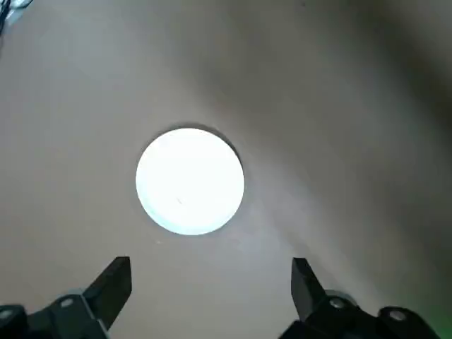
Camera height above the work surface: 47 centimetres
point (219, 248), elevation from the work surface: 0 centimetres
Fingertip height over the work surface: 33 centimetres
